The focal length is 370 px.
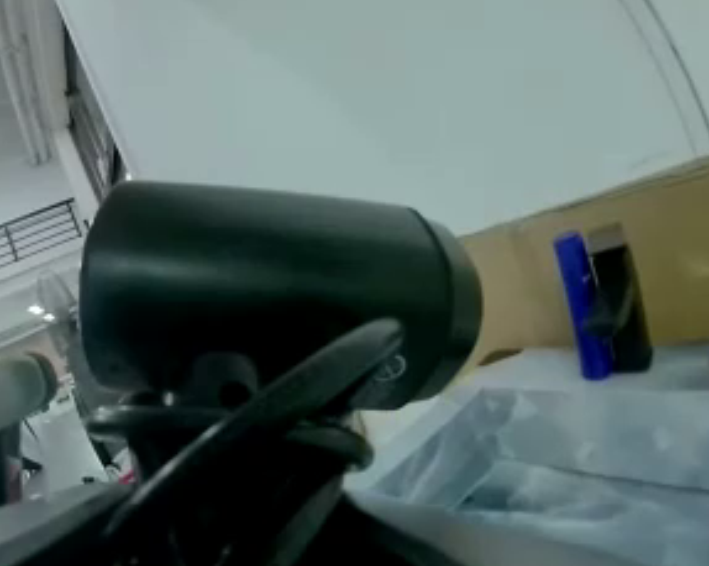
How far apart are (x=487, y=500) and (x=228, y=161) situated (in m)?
1.15

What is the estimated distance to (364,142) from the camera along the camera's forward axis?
0.78m

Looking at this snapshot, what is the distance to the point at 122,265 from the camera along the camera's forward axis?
3.46 inches

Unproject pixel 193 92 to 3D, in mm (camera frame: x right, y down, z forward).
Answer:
(-517, -685, 1152)

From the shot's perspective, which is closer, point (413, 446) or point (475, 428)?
point (413, 446)

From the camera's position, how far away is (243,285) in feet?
0.33

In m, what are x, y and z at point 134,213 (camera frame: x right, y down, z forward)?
(-0.062, -0.021, 0.094)

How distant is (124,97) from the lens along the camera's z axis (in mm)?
1625

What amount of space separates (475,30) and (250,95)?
25.15 inches

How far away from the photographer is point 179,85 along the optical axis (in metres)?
1.20

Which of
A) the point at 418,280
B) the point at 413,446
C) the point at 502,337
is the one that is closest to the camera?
the point at 418,280

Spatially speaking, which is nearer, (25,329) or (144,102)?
(144,102)

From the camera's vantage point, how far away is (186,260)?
3.78 inches

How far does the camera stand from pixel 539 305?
2.029 feet

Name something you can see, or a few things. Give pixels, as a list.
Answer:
- sink basin [628,456]

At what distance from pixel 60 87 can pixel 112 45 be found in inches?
146.99

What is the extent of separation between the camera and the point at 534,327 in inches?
24.99

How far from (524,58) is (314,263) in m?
0.58
